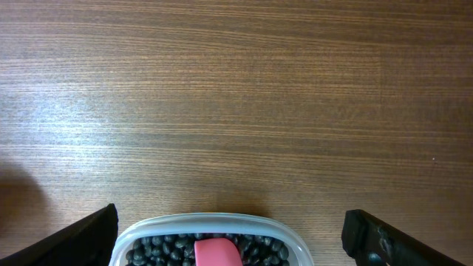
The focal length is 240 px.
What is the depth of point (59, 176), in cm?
25.4
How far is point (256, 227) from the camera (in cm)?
17.5
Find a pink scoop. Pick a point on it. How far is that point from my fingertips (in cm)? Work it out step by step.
Where the fingertips would meet: pixel (233, 220), depth ≈ 9.5 cm
Pink scoop: pixel (217, 253), depth ≈ 18.6 cm
Ahead = object depth - fingertip depth = 18.6 - 9.5 = 9.1 cm
Right of the fingertips ≈ -1.3 cm
Down from the fingertips ≈ 6.0 cm
Distance = √(ahead² + right² + down²) = √(9.1² + (-1.3)² + 6.0²) = 11.0 cm
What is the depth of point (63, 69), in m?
0.254
